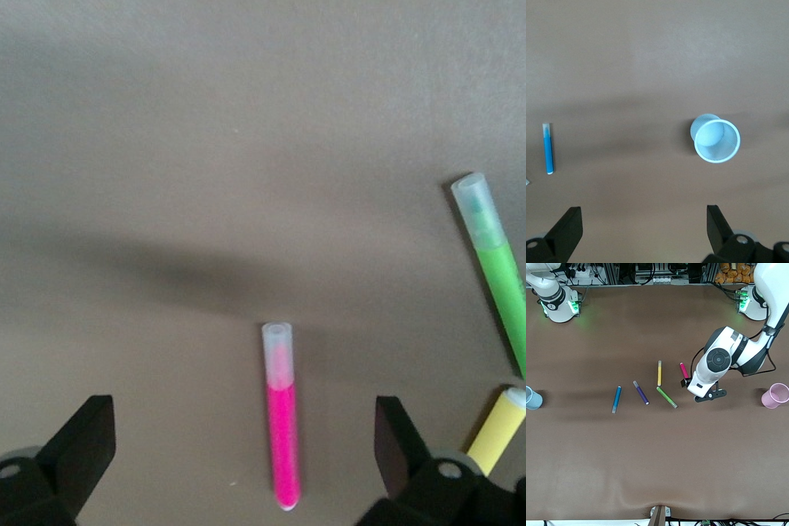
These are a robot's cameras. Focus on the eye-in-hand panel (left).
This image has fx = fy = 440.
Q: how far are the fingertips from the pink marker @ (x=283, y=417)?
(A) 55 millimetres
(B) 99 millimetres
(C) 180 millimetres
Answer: B
